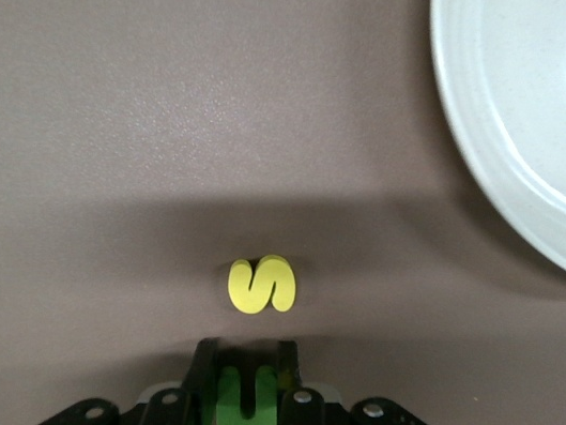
(1) If I'm looking through this camera, how far away is point 556,233 (inches)?
Solution: The image puts point 556,233 at a depth of 5.7 inches.
(2) 4 inches: is point 428,377 farther than that from the camera? Yes or no?
Solution: Yes.
(3) Camera distance of point 12,272 (inches)?
Solution: The camera sees point 12,272 at a depth of 5.9 inches.
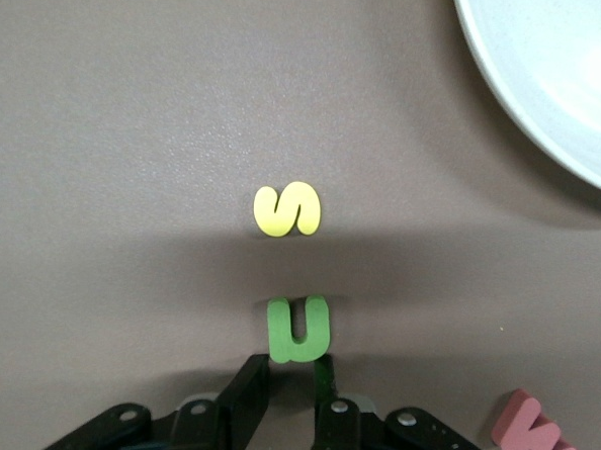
(4) If I'm looking through this camera, how far away is point 244,356 (inches)?
Solution: The image puts point 244,356 at a depth of 6.1 inches.
(5) 10 inches: is point 450,285 farther than that from the camera? Yes or no?
Solution: No.
(6) Camera distance of point 61,435 (inches)?
Solution: The camera sees point 61,435 at a depth of 6.0 inches.
